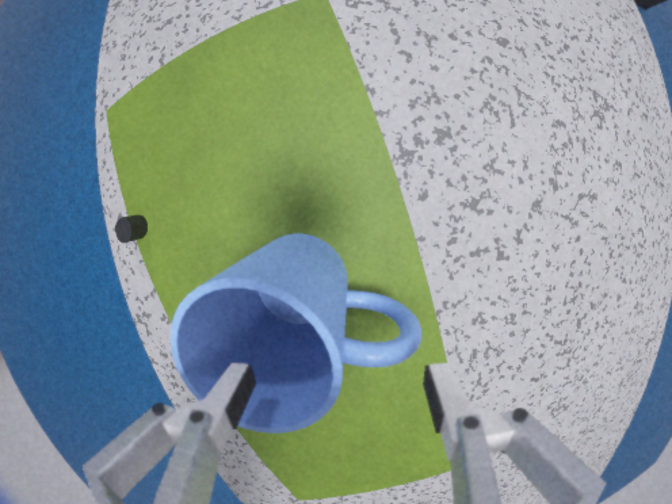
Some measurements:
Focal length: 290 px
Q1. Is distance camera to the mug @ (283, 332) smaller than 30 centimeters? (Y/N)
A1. Y

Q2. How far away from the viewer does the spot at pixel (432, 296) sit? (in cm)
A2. 18.8 centimeters

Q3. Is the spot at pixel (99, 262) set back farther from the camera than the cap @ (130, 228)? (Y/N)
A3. Y

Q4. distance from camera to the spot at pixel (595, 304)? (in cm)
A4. 18.0 centimeters

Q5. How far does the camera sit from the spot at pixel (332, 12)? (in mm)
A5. 153 millimeters

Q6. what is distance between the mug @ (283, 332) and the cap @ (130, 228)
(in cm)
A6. 13.5 centimeters

